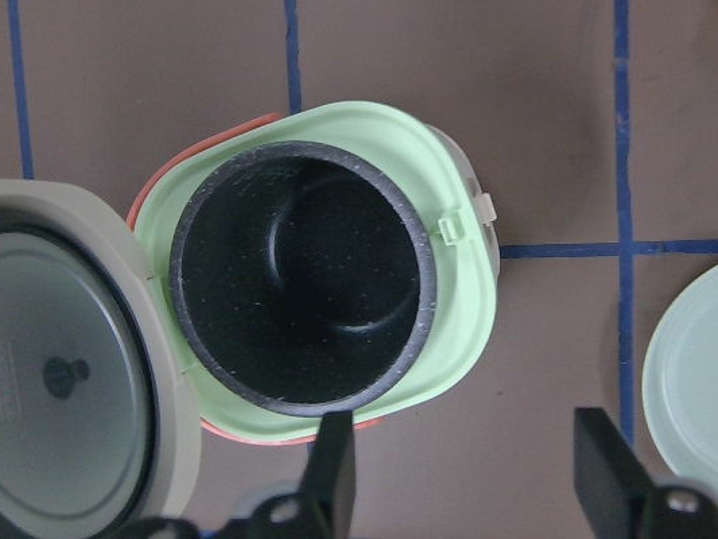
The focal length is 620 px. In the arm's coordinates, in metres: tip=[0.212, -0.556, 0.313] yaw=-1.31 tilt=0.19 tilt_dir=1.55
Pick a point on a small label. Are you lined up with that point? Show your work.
Small label: at (2, 410)
Where the gripper would land: (512, 275)
Error right in the image ≈ -0.257 m
Error up in the image ≈ -0.046 m
Image right, in the arm's axes = (cos(yaw), sin(yaw)) = (cos(-1.31), sin(-1.31)) = (0.258, -0.966)
Image up, in the arm's axes = (-sin(yaw), cos(yaw)) = (0.966, 0.258)
Move = error right × image right + error up × image up = -0.257 × (0.258, -0.966) + (-0.046) × (0.966, 0.258) = (-0.111, 0.236) m
Goal = tip + move = (0.212, -0.556) + (-0.111, 0.236) = (0.101, -0.320) m
Distance to move = √((-0.111)² + 0.236²) = 0.261 m
Lined up (within 0.02 m)? 0.261 ≥ 0.02, so no
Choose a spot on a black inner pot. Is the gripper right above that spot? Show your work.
Black inner pot: at (303, 289)
Where the gripper would land: (512, 275)
Error right in the image ≈ -0.140 m
Error up in the image ≈ -0.002 m
Image right, in the arm's axes = (cos(yaw), sin(yaw)) = (cos(-1.31), sin(-1.31)) = (0.258, -0.966)
Image up, in the arm's axes = (-sin(yaw), cos(yaw)) = (0.966, 0.258)
Move = error right × image right + error up × image up = -0.140 × (0.258, -0.966) + (-0.002) × (0.966, 0.258) = (-0.038, 0.135) m
Goal = tip + move = (0.212, -0.556) + (-0.038, 0.135) = (0.174, -0.421) m
Distance to move = √((-0.038)² + 0.135²) = 0.140 m
Lined up (within 0.02 m)? 0.140 ≥ 0.02, so no
